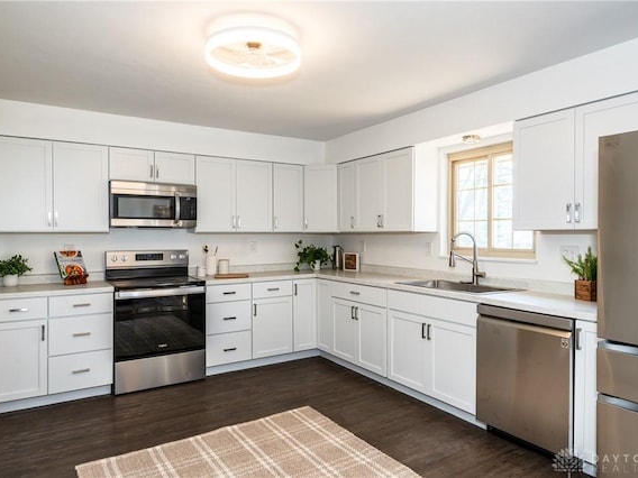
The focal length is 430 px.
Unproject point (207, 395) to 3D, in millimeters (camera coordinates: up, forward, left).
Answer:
(-1286, 3560, 917)

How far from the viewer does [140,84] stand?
3092 mm

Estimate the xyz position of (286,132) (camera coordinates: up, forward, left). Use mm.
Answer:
(1133, 4632, 342)

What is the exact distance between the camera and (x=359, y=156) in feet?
14.8

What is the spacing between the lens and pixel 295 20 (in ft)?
7.11

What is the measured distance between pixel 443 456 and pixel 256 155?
331cm

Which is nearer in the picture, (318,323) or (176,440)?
(176,440)

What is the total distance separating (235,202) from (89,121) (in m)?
1.48

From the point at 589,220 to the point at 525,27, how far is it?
1.18 m

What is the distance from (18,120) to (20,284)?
135 cm

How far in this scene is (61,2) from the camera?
2013 mm

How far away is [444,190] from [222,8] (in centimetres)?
263

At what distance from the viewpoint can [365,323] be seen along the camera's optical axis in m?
3.92

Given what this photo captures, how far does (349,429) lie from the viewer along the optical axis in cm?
293

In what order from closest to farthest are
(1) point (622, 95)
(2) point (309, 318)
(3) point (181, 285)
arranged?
(1) point (622, 95) → (3) point (181, 285) → (2) point (309, 318)

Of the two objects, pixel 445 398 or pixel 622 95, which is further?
pixel 445 398

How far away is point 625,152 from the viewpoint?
2.12 meters

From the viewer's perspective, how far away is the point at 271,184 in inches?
185

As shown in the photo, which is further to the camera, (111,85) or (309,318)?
(309,318)

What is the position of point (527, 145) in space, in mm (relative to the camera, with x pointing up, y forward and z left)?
(631, 2924, -1402)

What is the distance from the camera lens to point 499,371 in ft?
8.94

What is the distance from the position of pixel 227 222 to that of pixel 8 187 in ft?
6.02

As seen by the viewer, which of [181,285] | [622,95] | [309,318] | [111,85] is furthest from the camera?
[309,318]
